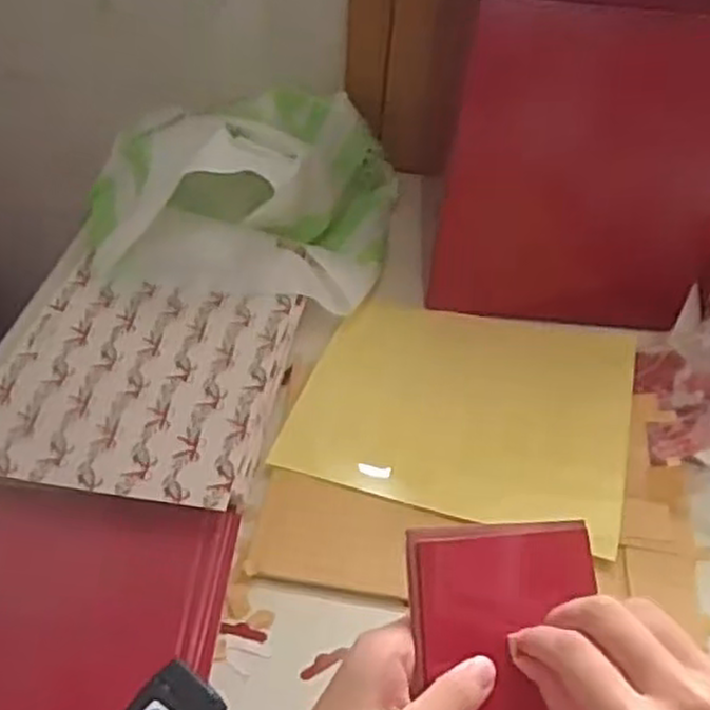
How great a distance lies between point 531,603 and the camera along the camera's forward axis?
349 mm

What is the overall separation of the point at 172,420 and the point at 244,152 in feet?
0.650

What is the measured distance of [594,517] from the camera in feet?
1.634

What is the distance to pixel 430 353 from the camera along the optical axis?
62.3 centimetres

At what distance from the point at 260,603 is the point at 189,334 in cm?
21.2

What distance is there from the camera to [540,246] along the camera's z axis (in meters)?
0.785

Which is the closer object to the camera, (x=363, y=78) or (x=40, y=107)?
(x=363, y=78)

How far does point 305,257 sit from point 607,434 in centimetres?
26.6

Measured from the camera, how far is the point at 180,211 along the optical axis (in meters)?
0.678

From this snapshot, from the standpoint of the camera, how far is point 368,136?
30.65 inches

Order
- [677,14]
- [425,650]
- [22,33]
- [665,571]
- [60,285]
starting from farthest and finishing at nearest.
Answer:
[22,33], [677,14], [60,285], [665,571], [425,650]

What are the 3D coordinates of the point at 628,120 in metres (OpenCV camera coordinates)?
(0.247, -0.211, 0.750)

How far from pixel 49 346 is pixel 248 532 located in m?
0.200

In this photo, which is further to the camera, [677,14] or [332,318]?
[677,14]

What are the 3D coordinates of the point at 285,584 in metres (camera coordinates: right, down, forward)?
(-0.040, 0.132, 0.455)

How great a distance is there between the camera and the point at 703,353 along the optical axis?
0.597m

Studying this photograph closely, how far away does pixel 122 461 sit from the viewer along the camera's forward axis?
18.92 inches

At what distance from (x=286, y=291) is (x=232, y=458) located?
17.3cm

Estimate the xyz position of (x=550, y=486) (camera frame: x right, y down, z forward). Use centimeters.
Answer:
(12.7, 8.6, 52.5)

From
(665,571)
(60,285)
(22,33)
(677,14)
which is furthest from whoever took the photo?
(22,33)

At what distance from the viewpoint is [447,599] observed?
0.345 m

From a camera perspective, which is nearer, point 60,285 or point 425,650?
point 425,650

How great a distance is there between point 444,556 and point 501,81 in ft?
1.779
